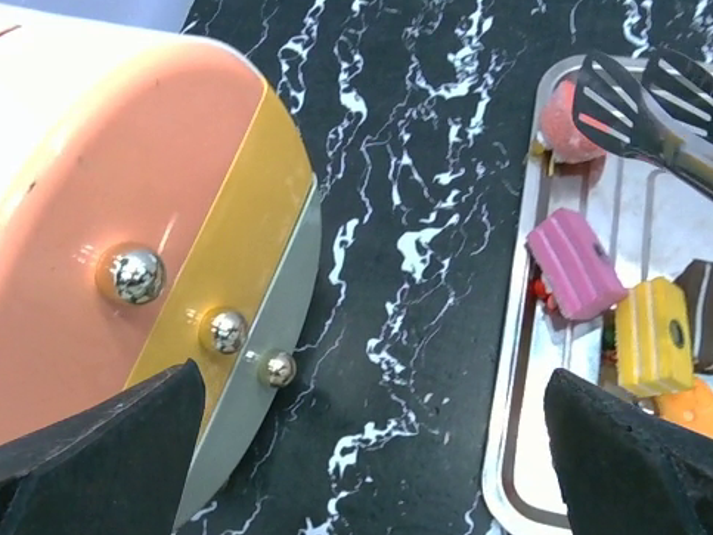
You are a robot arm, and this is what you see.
**Hooking the pink sweet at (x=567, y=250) and towing it rightward across the picture would take it which way, toward the centre or away from the centre?
A. toward the centre B. away from the centre**
B

**Turned upside down, would this picture show the pink sweet on the gripper's left?
A. yes B. no**
A

